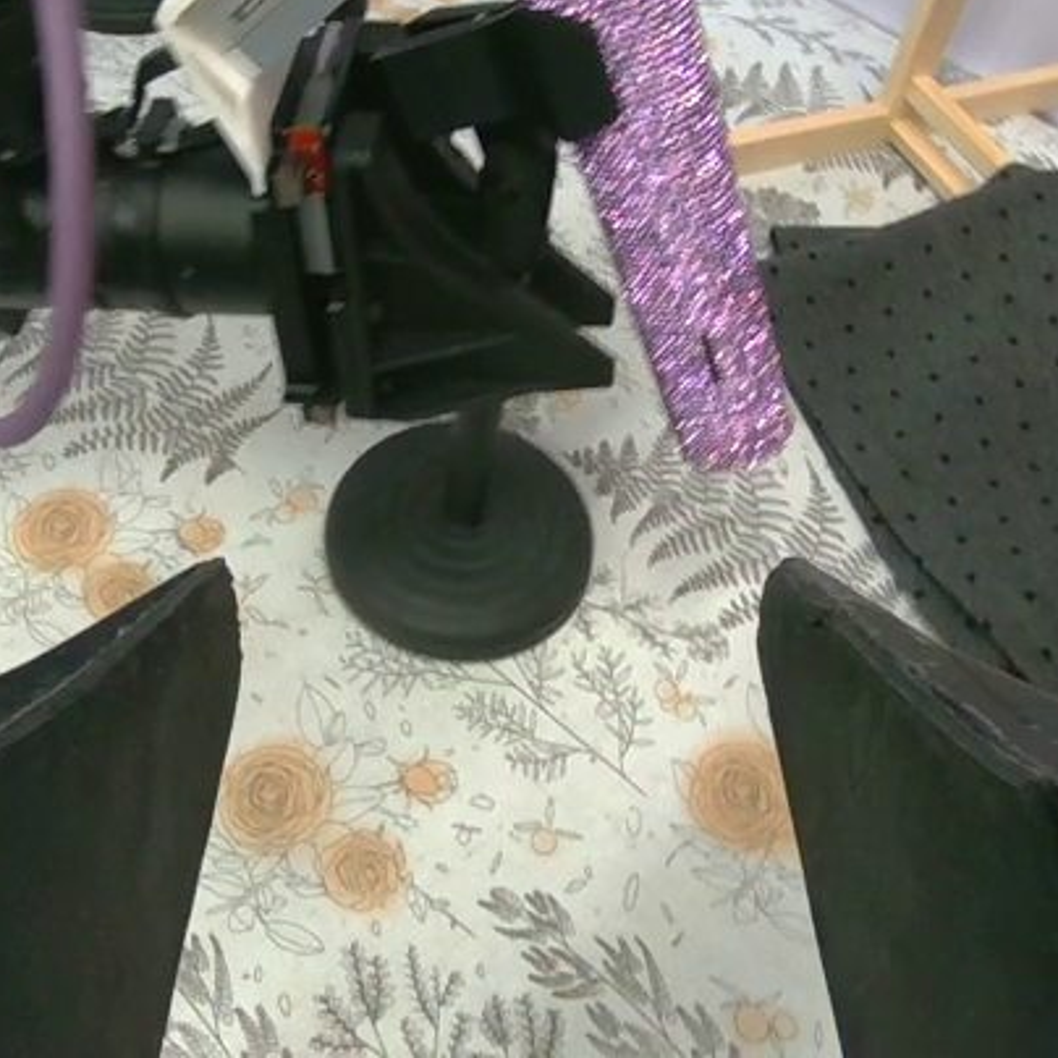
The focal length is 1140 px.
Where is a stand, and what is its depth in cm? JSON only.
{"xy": [456, 527], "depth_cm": 44.7}
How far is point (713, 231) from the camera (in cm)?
29.0
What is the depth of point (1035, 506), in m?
0.477
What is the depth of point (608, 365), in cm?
36.0
